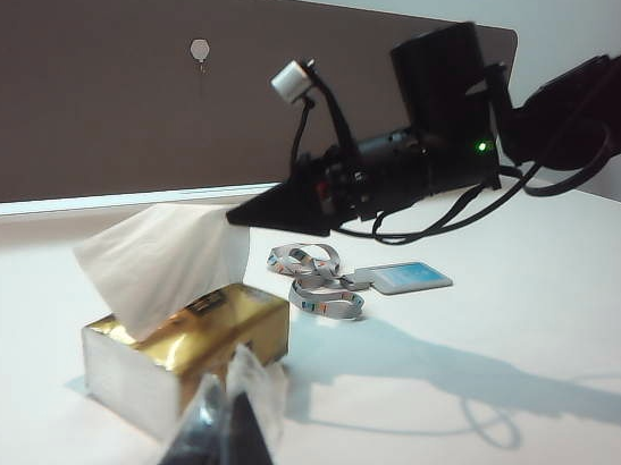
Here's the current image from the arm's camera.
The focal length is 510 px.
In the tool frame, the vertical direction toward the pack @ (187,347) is down.
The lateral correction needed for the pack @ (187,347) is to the left.
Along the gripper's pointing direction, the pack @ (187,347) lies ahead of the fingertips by 19 cm.
